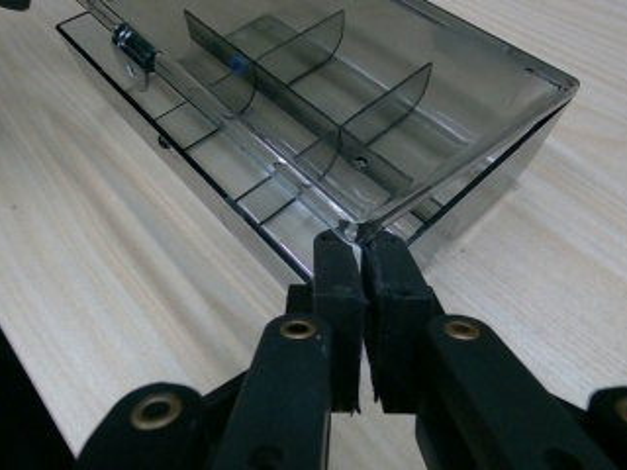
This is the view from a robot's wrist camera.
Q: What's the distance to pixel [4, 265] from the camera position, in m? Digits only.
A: 0.179
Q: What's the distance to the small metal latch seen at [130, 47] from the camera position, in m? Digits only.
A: 0.169
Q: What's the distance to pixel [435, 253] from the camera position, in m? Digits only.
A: 0.169
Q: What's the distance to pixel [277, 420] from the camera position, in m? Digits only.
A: 0.051
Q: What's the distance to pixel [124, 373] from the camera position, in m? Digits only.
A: 0.154
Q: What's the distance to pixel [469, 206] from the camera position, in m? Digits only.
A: 0.151
